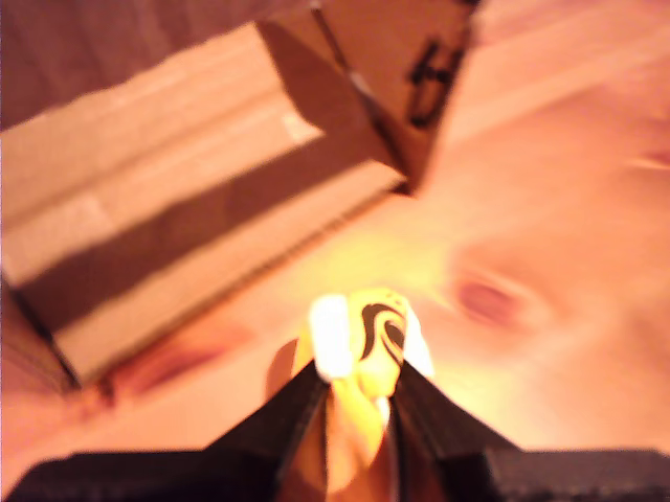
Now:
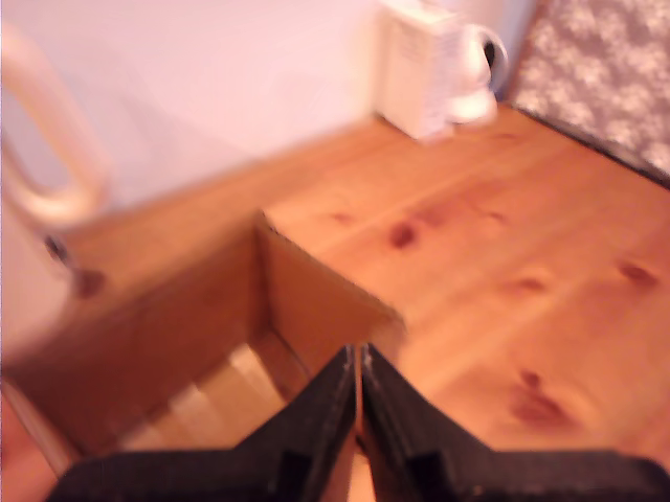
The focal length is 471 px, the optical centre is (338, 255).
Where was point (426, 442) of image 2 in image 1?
on the gripper
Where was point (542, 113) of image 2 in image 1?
out of view
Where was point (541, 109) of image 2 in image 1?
out of view
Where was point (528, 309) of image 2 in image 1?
[615, 46]
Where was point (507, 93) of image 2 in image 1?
out of view
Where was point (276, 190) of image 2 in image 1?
out of view
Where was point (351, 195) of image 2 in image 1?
out of view
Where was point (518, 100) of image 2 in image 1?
out of view
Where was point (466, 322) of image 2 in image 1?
[526, 47]
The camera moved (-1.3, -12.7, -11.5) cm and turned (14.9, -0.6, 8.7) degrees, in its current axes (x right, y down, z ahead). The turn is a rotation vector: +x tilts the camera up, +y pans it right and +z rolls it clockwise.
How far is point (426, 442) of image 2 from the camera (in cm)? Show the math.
Same point in image 1: it moves with the camera, so can't triangulate
Depth ~ 7.8 cm
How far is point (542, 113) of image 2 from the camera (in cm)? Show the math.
Same point in image 1: out of view, so can't triangulate
Depth ~ 67.3 cm
